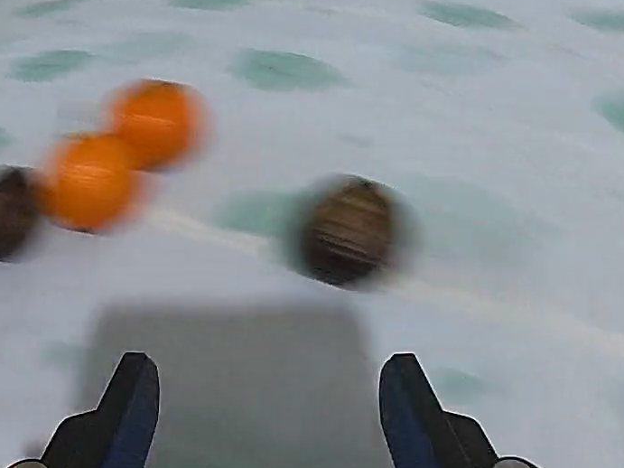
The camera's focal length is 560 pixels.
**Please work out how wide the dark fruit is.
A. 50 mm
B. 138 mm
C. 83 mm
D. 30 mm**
D.

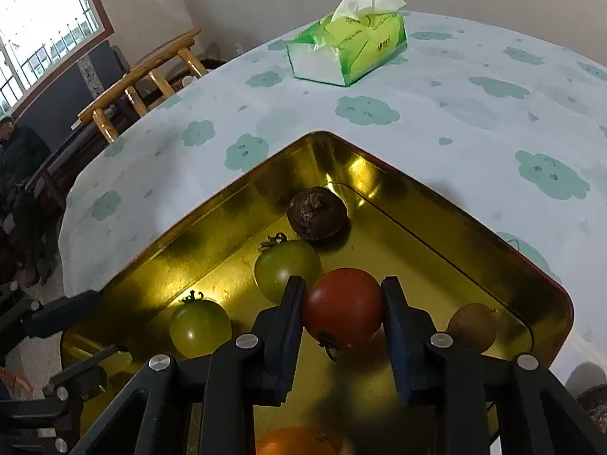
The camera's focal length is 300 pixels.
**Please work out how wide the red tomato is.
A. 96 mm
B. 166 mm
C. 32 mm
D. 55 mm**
C.

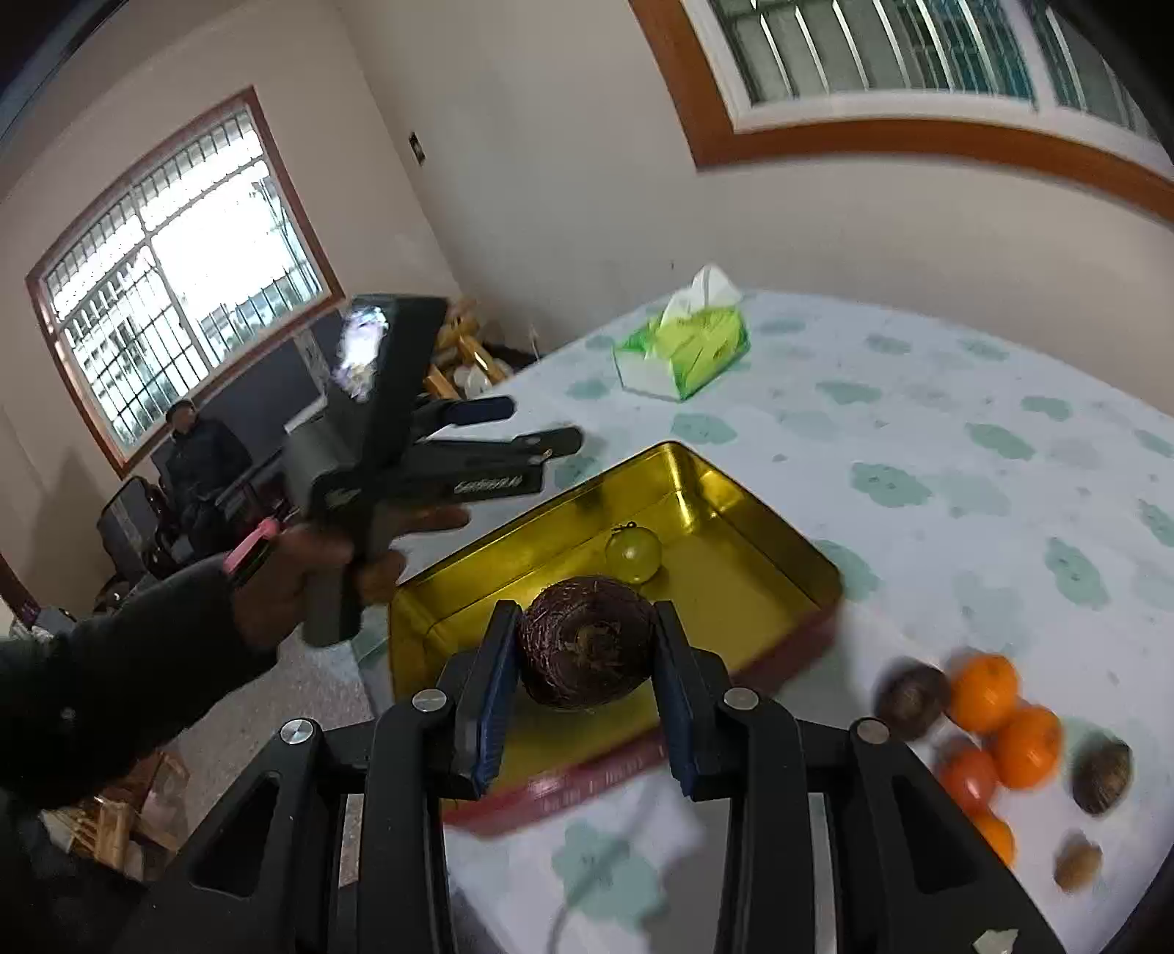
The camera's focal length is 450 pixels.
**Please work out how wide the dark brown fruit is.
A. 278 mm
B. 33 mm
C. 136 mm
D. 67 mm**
B.

